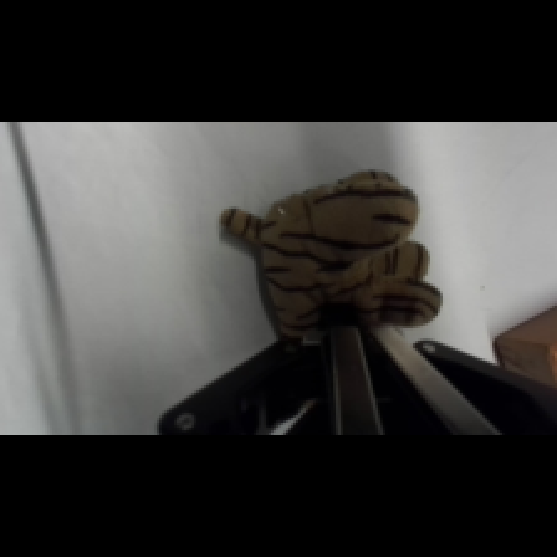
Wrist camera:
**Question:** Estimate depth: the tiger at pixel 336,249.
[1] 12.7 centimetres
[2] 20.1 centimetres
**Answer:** [1] 12.7 centimetres

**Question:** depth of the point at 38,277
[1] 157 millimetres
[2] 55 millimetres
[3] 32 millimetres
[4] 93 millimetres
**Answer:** [1] 157 millimetres

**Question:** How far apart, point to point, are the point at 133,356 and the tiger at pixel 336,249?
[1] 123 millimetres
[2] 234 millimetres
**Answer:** [1] 123 millimetres

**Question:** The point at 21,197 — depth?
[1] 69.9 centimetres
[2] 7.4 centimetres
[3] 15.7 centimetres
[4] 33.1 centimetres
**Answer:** [3] 15.7 centimetres

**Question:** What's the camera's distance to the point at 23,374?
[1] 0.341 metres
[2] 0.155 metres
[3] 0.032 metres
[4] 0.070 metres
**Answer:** [2] 0.155 metres

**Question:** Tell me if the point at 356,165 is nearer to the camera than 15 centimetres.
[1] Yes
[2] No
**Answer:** [2] No

